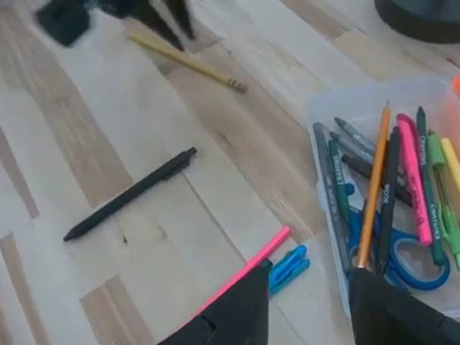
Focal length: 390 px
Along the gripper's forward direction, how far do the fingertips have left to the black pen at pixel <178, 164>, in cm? 26.8
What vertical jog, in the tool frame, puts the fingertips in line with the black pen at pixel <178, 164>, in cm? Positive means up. -2.8
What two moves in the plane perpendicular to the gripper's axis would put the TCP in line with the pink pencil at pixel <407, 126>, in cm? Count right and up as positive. [11.2, 0.9]
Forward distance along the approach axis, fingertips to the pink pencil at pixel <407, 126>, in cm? 26.3
